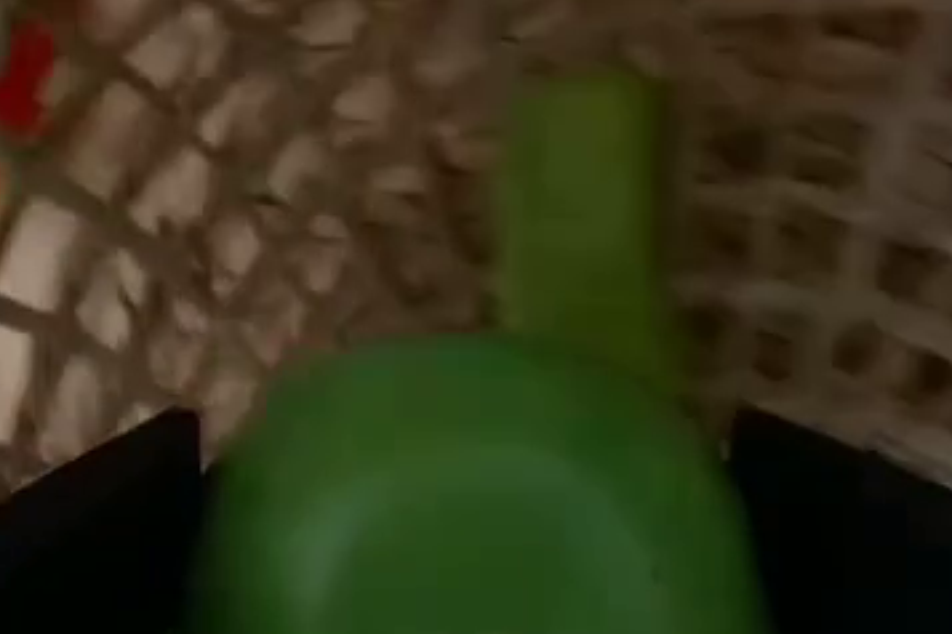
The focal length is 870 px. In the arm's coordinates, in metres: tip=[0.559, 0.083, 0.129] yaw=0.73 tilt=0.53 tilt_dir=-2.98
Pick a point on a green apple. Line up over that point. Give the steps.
Green apple: pixel (476, 558)
Spot straight below the gripper: (481, 461)
Offset right in the picture ≈ 0.009 m
Offset up in the picture ≈ -0.002 m
Picture right, in the arm's axes = (cos(yaw), sin(yaw)) = (cos(0.73), sin(0.73)) = (0.745, 0.667)
Picture up, in the arm's axes = (-sin(yaw), cos(yaw)) = (-0.667, 0.745)
Move = offset right · picture right + offset up · picture up = 0.009 · (0.745, 0.667) + (-0.002) · (-0.667, 0.745) = (0.008, 0.005) m
Target = tip + move = (0.559, 0.083) + (0.008, 0.005) = (0.567, 0.088) m
Distance to move = √(0.008² + 0.005²) = 0.009 m
Lined up to begin with (within 0.02 m)? 0.009 < 0.02, so yes
